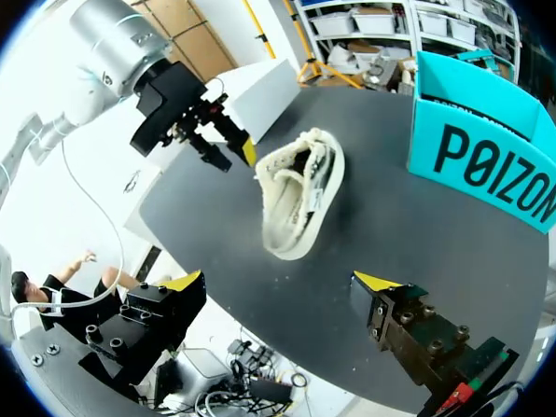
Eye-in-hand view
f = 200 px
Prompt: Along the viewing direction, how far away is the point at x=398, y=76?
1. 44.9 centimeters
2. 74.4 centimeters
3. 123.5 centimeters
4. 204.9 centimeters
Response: 3

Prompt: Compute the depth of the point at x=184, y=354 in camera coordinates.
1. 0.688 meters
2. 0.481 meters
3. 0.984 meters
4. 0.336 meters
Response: 1

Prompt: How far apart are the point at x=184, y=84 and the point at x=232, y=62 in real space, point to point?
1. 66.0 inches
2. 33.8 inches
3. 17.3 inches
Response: 1

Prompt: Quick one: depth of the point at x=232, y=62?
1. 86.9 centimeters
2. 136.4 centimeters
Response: 2

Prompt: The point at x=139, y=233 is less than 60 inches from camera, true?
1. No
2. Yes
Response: 2

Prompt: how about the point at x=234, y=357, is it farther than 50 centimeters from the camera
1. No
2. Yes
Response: 2

